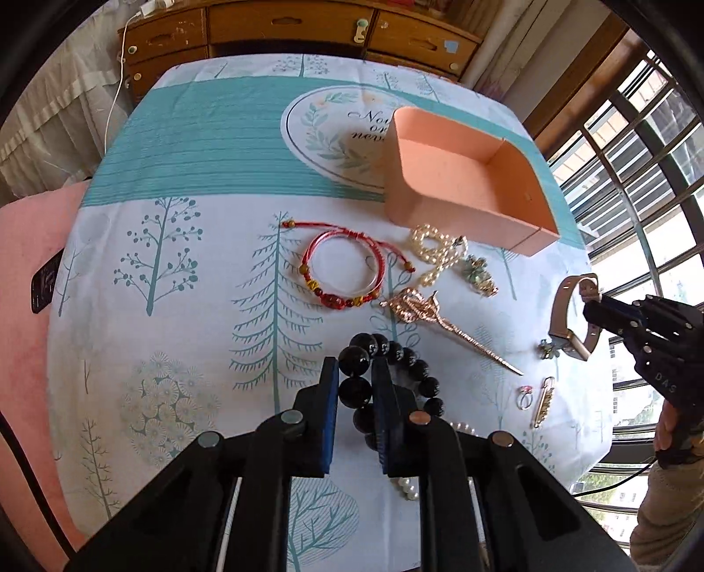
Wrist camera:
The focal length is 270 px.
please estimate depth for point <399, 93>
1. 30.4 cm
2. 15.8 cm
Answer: 1
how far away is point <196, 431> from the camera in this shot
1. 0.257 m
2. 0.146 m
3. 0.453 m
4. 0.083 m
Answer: 2
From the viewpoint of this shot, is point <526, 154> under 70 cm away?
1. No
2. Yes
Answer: 2
